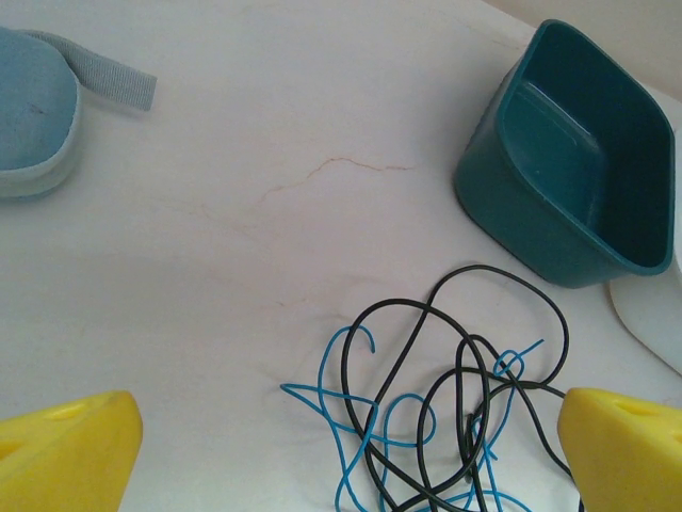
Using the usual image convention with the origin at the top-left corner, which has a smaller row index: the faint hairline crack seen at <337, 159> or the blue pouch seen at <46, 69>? the blue pouch
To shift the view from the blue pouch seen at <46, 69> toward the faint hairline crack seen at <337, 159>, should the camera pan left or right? right
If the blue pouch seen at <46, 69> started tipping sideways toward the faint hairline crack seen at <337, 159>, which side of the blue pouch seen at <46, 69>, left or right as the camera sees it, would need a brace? right
